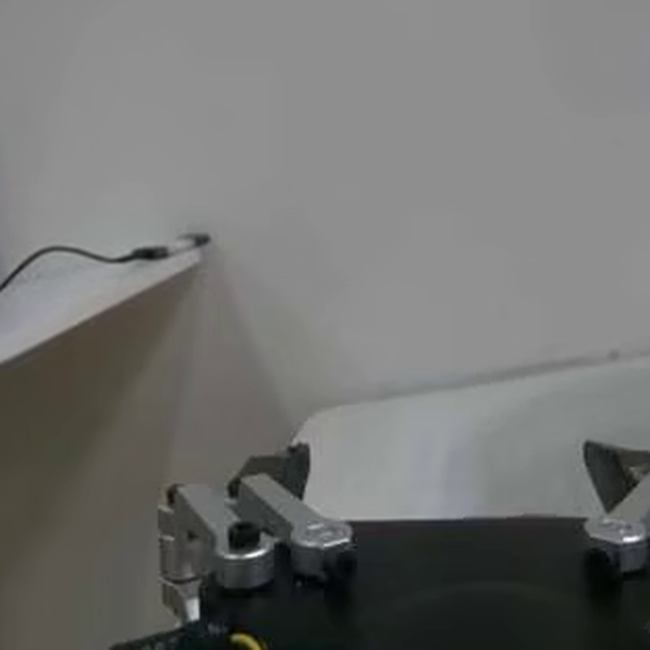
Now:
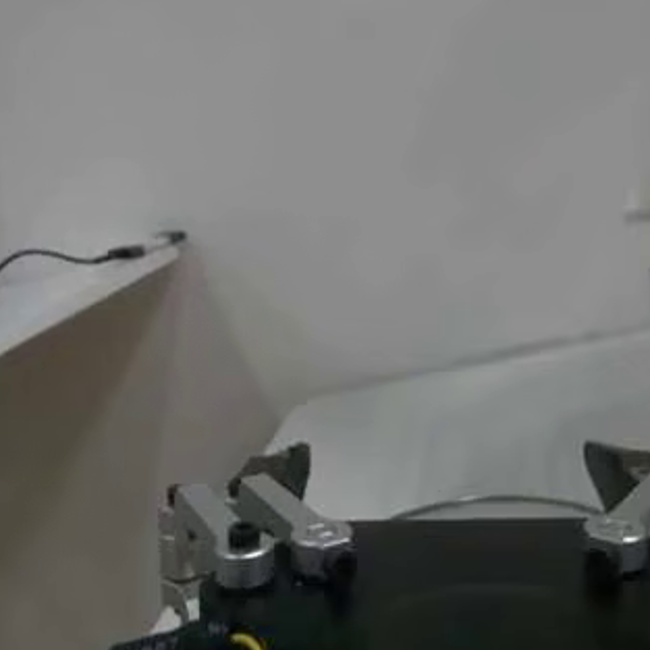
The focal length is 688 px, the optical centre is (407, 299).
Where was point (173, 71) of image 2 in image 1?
[205, 75]
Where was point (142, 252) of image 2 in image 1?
[166, 253]
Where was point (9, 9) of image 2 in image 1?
[45, 8]
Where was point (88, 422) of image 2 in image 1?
[101, 423]
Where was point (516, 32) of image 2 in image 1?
[550, 48]
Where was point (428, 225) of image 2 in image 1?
[454, 238]
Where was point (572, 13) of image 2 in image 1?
[607, 32]
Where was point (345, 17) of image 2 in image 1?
[380, 28]
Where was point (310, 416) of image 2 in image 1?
[326, 425]
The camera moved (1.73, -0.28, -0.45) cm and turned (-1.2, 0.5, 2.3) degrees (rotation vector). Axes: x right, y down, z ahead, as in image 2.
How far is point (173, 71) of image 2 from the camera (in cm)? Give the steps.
Same point in image 1: (205, 75)
Lens distortion: small
With the camera's turn undone = (205, 75) rotated by (1.2, -0.5, -2.3) degrees = (188, 67)
Parallax in x = 188 − 173 = 15 px
Pixels from centre = 188 − 407 = -219 px
Depth = (focal length × move right − pixels from centre × move ahead) / parallax = (688 × 1.73 − (-219) × (-0.45)) / 15 = (1190.24 − 98.55) / 15 = 1091.69 / 15 = 72.8 cm
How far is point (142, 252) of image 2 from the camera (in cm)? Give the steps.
Same point in image 1: (166, 253)
Lens distortion: small
With the camera's turn undone = (166, 253) rotated by (1.2, -0.5, -2.3) degrees = (157, 248)
Parallax in x = 157 − 142 = 15 px
Pixels from centre = 157 − 407 = -250 px
Depth = (focal length × move right − pixels from centre × move ahead) / parallax = (688 × 1.73 − (-250) × (-0.45)) / 15 = (1190.24 − 112.5) / 15 = 1077.74 / 15 = 71.8 cm
